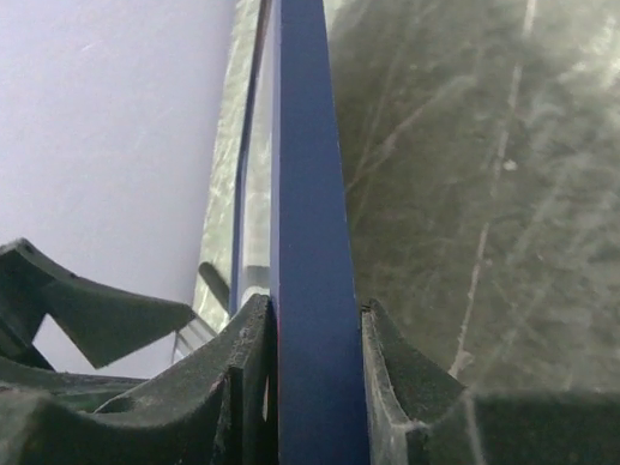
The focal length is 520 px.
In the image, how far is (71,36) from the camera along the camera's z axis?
2.179 feet

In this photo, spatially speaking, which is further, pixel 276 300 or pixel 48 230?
pixel 48 230

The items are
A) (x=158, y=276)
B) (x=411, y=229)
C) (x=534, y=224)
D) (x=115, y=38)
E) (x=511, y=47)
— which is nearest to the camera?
(x=534, y=224)

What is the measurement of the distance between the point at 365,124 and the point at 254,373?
36.9cm

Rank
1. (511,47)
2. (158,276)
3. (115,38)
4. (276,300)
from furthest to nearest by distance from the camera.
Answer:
1. (158,276)
2. (115,38)
3. (511,47)
4. (276,300)

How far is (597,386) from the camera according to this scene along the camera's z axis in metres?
0.252

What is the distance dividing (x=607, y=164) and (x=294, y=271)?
208mm

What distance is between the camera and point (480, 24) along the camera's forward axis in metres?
0.340

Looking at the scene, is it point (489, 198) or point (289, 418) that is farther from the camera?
point (489, 198)

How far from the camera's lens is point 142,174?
733 mm

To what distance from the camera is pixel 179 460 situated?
0.054 m

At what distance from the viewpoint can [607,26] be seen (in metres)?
0.264

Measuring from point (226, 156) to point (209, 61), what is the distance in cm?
14.8

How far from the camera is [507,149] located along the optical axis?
312 millimetres

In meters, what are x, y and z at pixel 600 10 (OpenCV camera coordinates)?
(0.155, -0.119, 0.268)

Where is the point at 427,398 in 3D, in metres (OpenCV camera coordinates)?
(0.017, 0.024, 0.075)

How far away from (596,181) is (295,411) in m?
0.227

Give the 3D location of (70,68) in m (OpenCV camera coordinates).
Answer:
(-0.299, -0.205, 0.669)

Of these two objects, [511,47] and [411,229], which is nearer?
[511,47]

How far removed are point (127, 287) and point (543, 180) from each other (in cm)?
61.5

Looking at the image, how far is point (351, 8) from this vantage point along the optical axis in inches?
18.70

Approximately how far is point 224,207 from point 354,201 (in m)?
0.296

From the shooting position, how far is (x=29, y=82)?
65.1 centimetres
